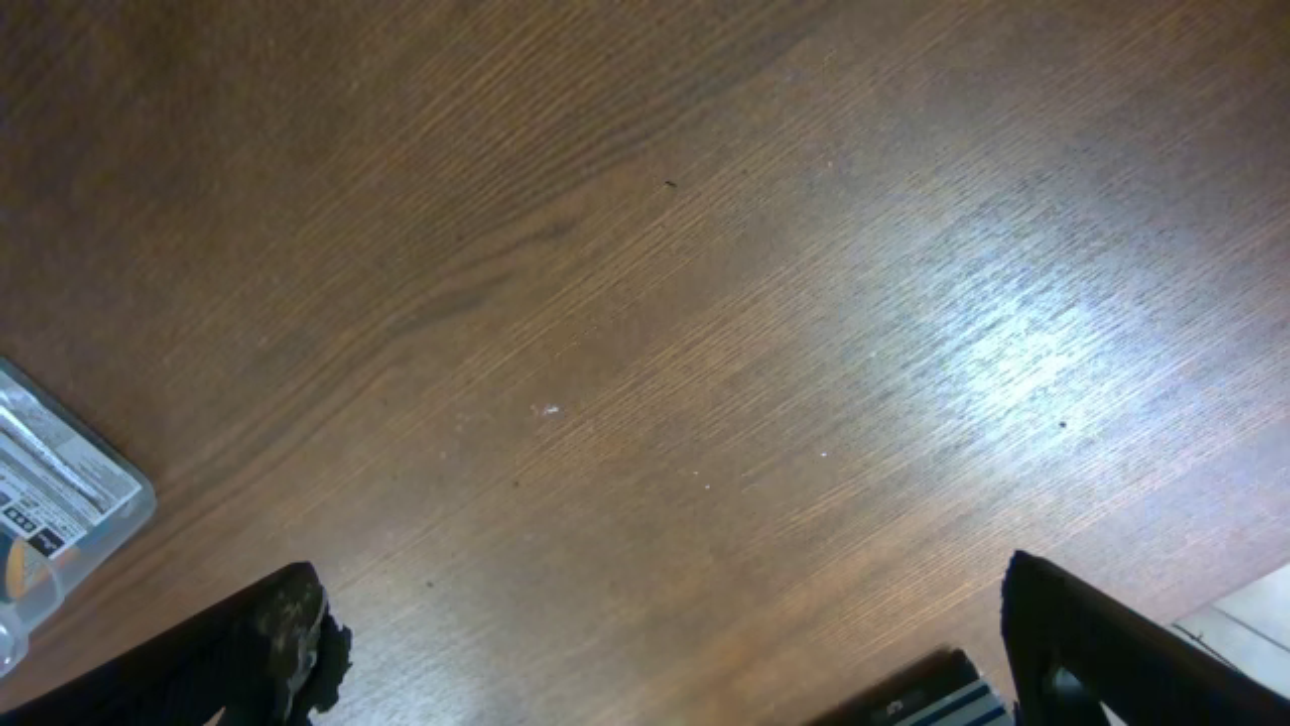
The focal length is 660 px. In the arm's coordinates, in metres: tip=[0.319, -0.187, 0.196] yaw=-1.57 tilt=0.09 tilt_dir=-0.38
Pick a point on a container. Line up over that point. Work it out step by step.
Container: at (77, 503)
Going straight down, the gripper lands at: (625, 283)
Error right in the picture: about -0.237 m
Error up in the picture: about -0.086 m
Picture right, in the arm's axes = (cos(yaw), sin(yaw)) = (cos(-1.57), sin(-1.57)) = (0.001, -1.000)
Picture up, in the arm's axes = (-sin(yaw), cos(yaw)) = (1.000, 0.001)
Move = error right * picture right + error up * picture up = -0.237 * (0.001, -1.000) + (-0.086) * (1.000, 0.001) = (-0.086, 0.237) m
New position = tip + move = (0.319, -0.187) + (-0.086, 0.237) = (0.233, 0.050) m
Length of the move = sqrt((-0.086)^2 + 0.237^2) = 0.252 m
Already lined up (within 0.02 m)? 0.252 >= 0.02, so no
